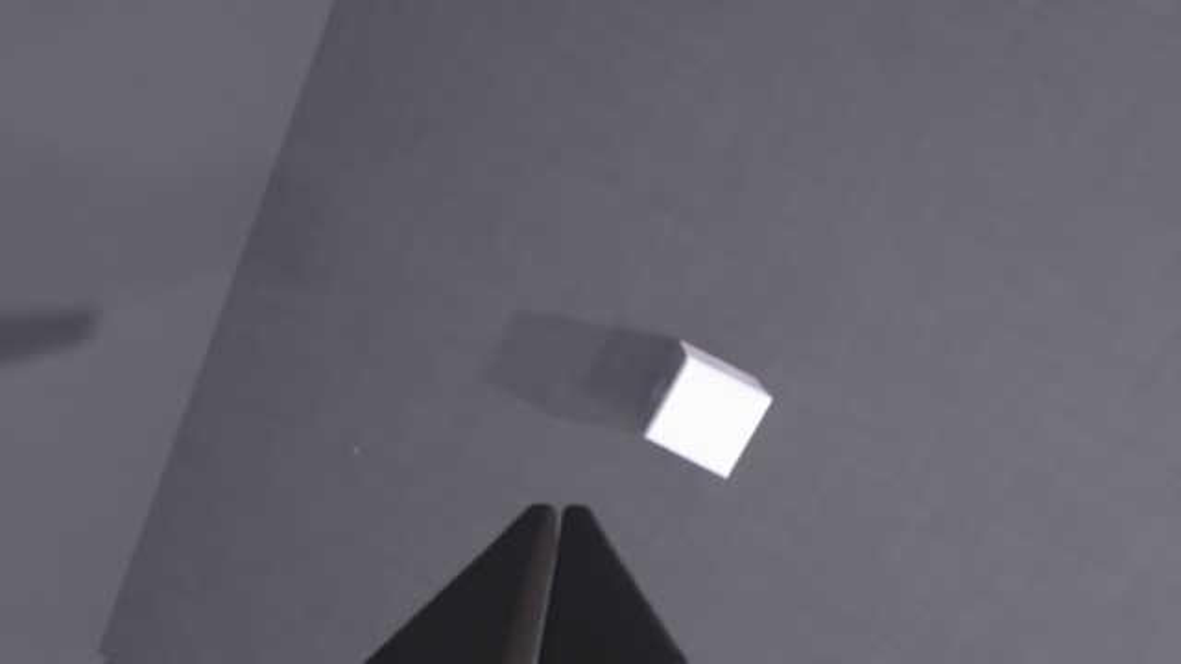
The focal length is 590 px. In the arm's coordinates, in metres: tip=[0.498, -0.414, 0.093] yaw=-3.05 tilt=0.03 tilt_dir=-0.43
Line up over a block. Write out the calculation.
Block: pixel (703, 408)
Where the gripper would land: (596, 373)
Offset right in the picture ≈ 0.042 m
Offset up in the picture ≈ -0.004 m
Picture right, in the arm's axes = (cos(yaw), sin(yaw)) = (cos(-3.05), sin(-3.05)) = (-0.996, -0.091)
Picture up, in the arm's axes = (-sin(yaw), cos(yaw)) = (0.091, -0.996)
Move = offset right · picture right + offset up · picture up = 0.042 · (-0.996, -0.091) + (-0.004) · (0.091, -0.996) = (-0.042, 0.000) m
Target = tip + move = (0.498, -0.414) + (-0.042, 0.000) = (0.456, -0.414) m
Distance to move = √((-0.042)² + 0.000²) = 0.042 m
Lined up already (within 0.02 m)? 0.042 ≥ 0.02, so no
